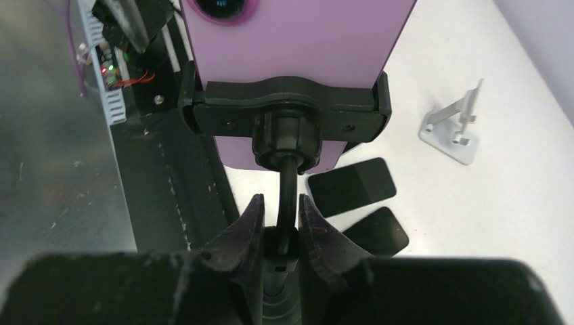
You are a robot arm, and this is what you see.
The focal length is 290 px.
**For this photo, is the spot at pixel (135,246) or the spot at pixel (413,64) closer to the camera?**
spot at pixel (135,246)

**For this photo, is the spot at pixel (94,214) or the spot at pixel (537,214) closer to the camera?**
spot at pixel (94,214)

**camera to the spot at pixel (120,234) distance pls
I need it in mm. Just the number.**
405

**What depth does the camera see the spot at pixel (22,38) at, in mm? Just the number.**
465

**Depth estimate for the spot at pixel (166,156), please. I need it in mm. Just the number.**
447

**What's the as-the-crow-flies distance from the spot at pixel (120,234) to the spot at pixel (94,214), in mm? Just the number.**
46

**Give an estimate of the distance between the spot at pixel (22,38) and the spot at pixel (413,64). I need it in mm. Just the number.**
687

